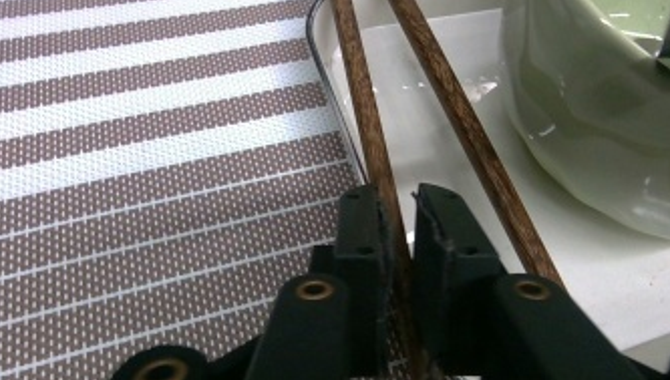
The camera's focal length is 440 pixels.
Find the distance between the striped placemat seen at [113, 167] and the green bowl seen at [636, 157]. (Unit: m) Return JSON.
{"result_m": 0.139}
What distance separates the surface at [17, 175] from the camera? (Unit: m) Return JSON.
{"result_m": 0.134}
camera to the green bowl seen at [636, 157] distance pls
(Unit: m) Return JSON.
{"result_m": 0.088}
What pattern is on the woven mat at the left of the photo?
Brown and white stripes
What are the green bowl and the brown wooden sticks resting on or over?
A white tray
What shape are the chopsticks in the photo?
They are long, thin and straight.
